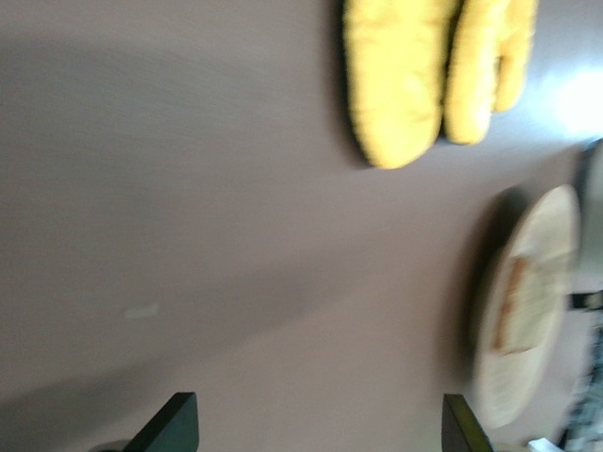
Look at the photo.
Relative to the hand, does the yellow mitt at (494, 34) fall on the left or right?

right

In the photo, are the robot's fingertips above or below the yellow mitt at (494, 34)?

below

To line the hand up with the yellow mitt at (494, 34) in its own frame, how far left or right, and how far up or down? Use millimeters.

114 mm right, then 210 mm up

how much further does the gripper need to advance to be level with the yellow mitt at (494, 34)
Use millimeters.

approximately 144 mm

